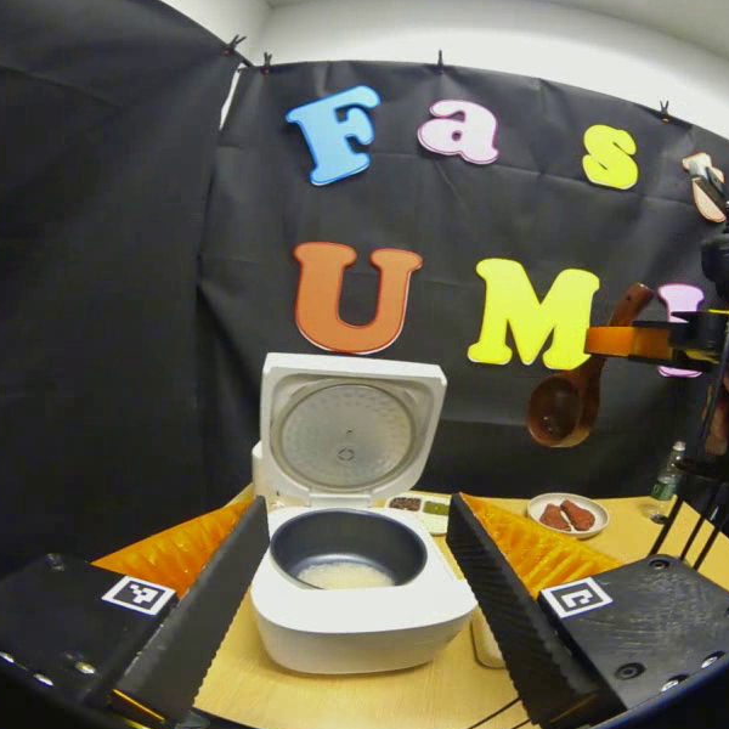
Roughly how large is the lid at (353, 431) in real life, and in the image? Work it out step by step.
True size ≈ 21.9 cm
Edges: (260, 427), (433, 436)
Apparent size = √((433 − 260)² + (436 − 427)²) = 173 px
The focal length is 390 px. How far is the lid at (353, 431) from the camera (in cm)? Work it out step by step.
Distance = focal length × true size ÷ apparent size = 390 × 21.9 ÷ 173 = 49.4 cm
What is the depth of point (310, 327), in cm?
92.3
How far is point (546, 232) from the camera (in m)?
0.88
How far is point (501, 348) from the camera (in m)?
0.90
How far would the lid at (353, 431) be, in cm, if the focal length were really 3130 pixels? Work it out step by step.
Distance = focal length × true size ÷ apparent size = 3130 × 21.9 ÷ 173 = 396.2 cm
